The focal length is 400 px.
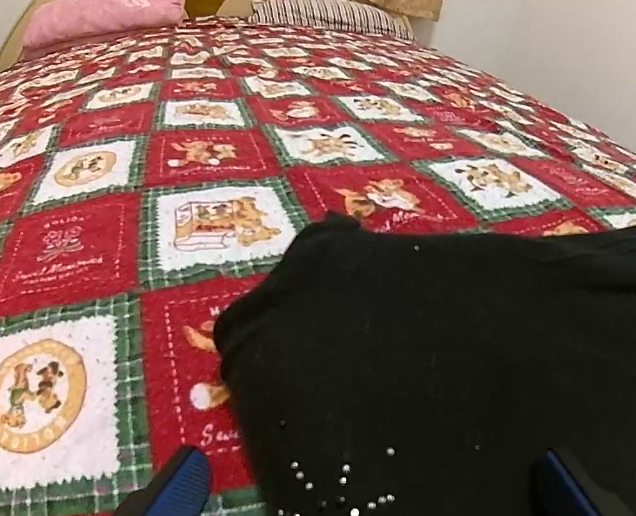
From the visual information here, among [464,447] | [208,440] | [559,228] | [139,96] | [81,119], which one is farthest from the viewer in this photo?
[139,96]

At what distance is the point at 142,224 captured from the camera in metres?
0.206

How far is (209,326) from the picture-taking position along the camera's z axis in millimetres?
152

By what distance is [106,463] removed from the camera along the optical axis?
0.101 m

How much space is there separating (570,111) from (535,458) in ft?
6.203

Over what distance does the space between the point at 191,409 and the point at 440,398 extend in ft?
0.269

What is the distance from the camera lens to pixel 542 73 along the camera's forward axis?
157.4 cm

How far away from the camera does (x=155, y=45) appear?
2.535 feet

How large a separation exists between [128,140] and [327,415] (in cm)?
29.5

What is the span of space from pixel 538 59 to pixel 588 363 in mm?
2067

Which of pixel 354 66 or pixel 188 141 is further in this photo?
pixel 354 66

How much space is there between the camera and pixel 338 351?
0.343 ft

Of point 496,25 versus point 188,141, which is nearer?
point 188,141

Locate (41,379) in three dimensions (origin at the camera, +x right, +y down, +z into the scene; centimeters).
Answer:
(-11.2, 4.0, 12.2)

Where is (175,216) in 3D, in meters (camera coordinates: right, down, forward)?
(-0.081, -0.026, 0.214)

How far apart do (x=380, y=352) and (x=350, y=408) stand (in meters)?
0.019

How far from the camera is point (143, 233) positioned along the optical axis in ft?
0.656

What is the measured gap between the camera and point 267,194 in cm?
23.9

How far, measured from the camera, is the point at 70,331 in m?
0.143

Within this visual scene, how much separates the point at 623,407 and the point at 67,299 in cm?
23.5

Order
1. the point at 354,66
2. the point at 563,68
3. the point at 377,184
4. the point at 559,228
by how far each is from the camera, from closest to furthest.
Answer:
the point at 559,228 < the point at 377,184 < the point at 354,66 < the point at 563,68

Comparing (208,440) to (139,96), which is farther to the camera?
(139,96)

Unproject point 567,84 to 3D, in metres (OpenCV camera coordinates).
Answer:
(1.094, -0.878, 1.433)
